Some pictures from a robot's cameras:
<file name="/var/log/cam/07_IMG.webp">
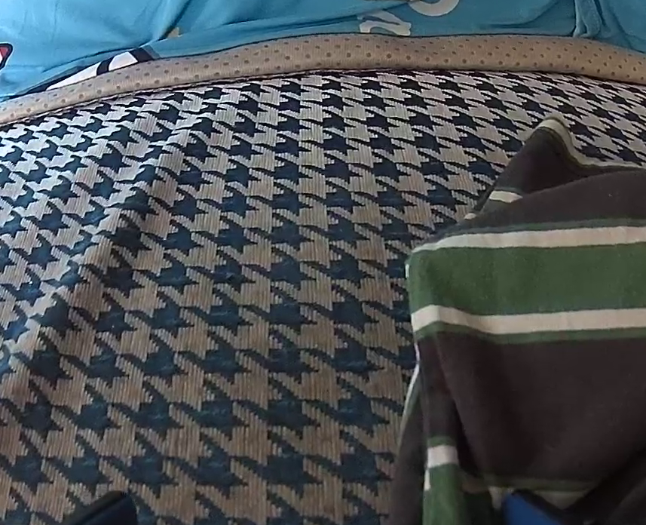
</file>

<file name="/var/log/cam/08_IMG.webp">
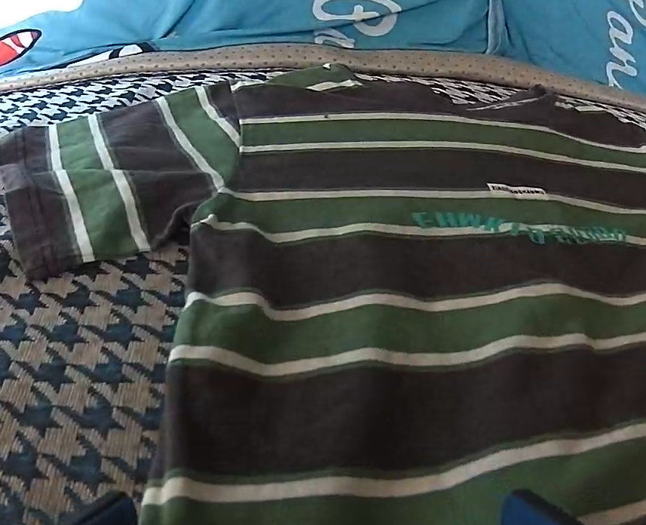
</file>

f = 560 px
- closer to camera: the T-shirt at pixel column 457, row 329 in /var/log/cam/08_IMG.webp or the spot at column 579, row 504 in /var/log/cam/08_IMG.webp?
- The spot at column 579, row 504 in /var/log/cam/08_IMG.webp, I think.
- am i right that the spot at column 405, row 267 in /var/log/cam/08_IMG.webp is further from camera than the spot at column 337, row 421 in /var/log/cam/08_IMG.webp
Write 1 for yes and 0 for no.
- 1
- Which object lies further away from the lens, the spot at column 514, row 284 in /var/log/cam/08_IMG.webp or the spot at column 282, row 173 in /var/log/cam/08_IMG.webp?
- Looks like the spot at column 282, row 173 in /var/log/cam/08_IMG.webp.
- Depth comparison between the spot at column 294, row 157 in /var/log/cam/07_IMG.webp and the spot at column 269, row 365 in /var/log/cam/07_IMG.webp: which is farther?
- That would be the spot at column 294, row 157 in /var/log/cam/07_IMG.webp.
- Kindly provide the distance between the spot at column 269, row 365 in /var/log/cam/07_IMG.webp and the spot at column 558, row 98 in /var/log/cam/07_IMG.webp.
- Roughly 10.3in.
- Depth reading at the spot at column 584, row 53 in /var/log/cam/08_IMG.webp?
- Maybe 20.4in.
